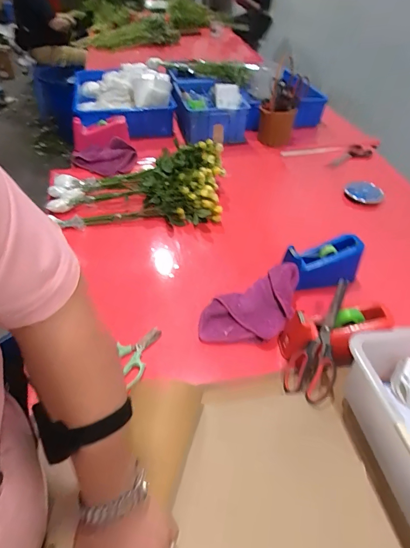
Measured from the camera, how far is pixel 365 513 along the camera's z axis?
18.11 inches

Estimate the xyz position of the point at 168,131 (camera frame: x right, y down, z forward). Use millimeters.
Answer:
(-157, -613, 1493)

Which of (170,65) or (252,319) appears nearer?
(252,319)

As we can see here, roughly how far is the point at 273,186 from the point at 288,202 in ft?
0.283

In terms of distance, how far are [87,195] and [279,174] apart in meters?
0.660

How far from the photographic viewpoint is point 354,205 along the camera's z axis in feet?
3.789

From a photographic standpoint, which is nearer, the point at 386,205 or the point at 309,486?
the point at 309,486

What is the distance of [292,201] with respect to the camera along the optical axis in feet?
3.910

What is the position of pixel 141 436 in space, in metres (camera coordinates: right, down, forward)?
(-0.089, 0.227, 0.484)

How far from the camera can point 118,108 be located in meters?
1.513

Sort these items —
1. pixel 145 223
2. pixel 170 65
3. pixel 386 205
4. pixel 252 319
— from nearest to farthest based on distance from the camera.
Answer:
pixel 252 319, pixel 145 223, pixel 386 205, pixel 170 65

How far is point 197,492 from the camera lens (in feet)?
1.525

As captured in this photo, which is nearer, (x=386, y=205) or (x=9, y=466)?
(x=9, y=466)

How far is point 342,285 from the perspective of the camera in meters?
0.693

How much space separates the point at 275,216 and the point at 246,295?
18.89 inches

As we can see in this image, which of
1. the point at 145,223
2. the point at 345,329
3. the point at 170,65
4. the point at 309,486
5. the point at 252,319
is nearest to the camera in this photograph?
the point at 309,486

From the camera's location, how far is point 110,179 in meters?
1.183

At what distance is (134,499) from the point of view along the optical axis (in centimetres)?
37.0

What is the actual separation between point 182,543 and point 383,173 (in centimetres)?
120.2

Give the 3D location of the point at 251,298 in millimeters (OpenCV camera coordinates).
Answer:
(103, 55, 771)

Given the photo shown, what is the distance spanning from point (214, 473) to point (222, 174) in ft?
3.003

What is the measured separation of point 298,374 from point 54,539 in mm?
459

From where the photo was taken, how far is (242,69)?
156.6 cm
